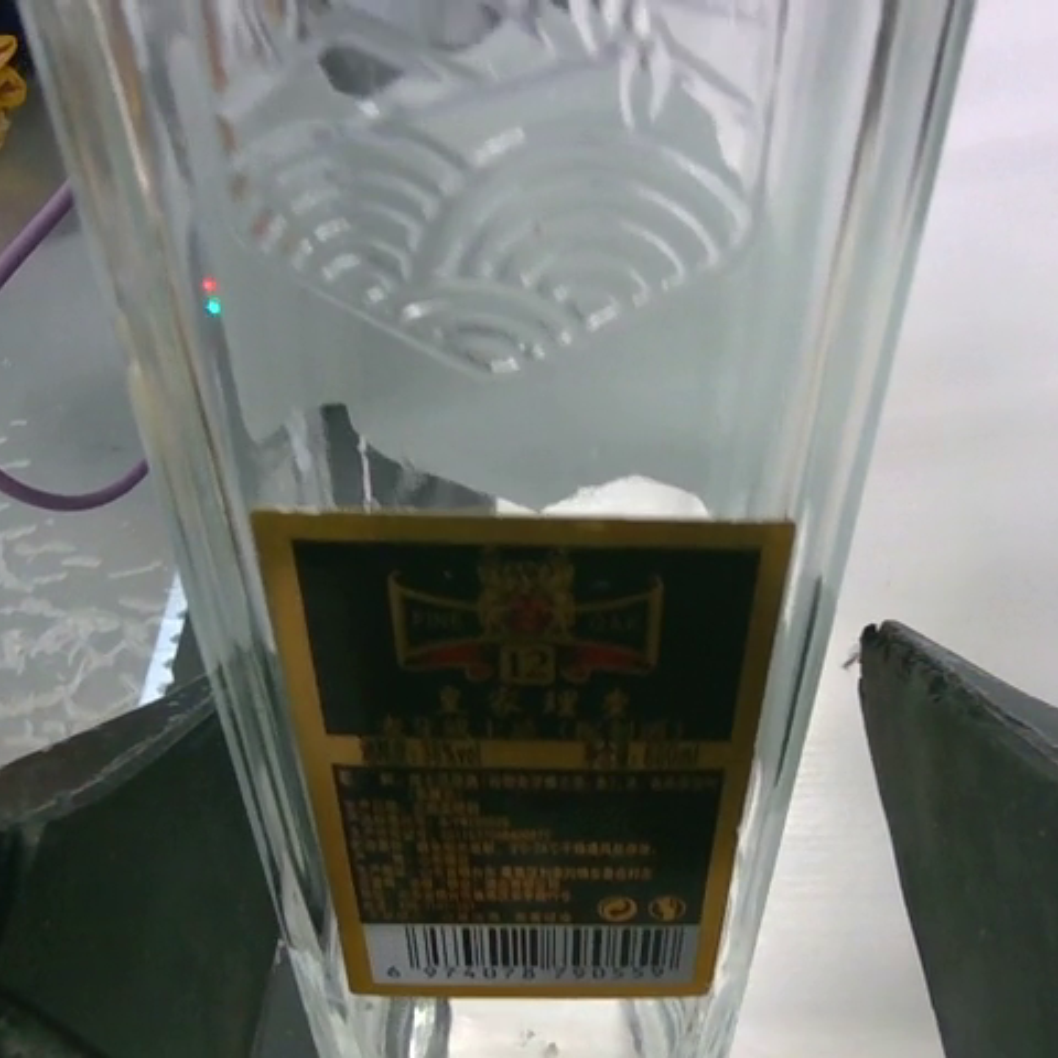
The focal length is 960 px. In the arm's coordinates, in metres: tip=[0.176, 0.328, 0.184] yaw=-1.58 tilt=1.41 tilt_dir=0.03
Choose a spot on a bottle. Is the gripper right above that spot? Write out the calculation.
Bottle: pixel (501, 232)
Where the gripper would land: (742, 854)
Offset right in the image: about 0.017 m (as if seen from straight overhead; perspective puts the point's pixel left of the landing spot)
Offset up in the image: about -0.005 m (as if seen from straight overhead; perspective puts the point's pixel above the landing spot)
Image right, in the arm's axes = (cos(yaw), sin(yaw)) = (cos(-1.58), sin(-1.58)) = (-0.009, -1.000)
Image up, in the arm's axes = (-sin(yaw), cos(yaw)) = (1.000, -0.009)
Move = offset right * image right + offset up * image up = 0.017 * (-0.009, -1.000) + (-0.005) * (1.000, -0.009) = (-0.005, -0.017) m
New position = tip + move = (0.176, 0.328) + (-0.005, -0.017) = (0.171, 0.311) m
Distance to move = sqrt((-0.005)^2 + (-0.017)^2) = 0.018 m
Lined up (within 0.02 m)? 0.018 < 0.02, so yes
